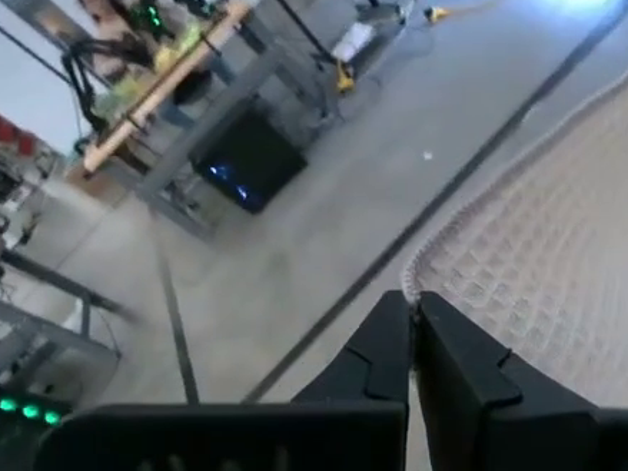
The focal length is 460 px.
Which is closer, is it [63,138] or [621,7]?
[621,7]

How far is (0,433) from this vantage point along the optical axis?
269.2 cm

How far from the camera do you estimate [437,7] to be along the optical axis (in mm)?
3037

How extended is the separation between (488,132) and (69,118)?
318.5 centimetres

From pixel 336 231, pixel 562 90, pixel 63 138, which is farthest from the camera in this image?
pixel 63 138

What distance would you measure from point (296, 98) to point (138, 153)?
1124 millimetres

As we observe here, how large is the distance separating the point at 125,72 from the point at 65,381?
1974 millimetres

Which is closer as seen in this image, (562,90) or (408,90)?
(562,90)

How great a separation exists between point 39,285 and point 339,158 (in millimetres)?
2262

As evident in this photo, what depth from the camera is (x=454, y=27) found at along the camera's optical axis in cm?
273.8

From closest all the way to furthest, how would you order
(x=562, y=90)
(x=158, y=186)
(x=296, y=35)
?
1. (x=562, y=90)
2. (x=158, y=186)
3. (x=296, y=35)

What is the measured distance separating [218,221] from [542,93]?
85.73 inches

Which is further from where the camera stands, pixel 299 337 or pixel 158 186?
pixel 158 186

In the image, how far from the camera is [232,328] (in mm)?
2434

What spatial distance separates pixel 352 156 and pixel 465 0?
129.5 cm

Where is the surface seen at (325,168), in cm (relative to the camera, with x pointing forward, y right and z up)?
(276.4, 7.6, 39.8)

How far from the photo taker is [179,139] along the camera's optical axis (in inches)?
105.85

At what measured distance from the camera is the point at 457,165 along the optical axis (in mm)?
2029

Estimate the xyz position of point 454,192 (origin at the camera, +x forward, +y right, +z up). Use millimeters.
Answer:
(1959, 612, 187)

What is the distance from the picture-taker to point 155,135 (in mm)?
3270

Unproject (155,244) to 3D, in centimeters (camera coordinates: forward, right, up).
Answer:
(367.7, -118.2, -6.5)

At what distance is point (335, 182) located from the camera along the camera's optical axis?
102.33 inches

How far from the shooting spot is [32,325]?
277.2cm
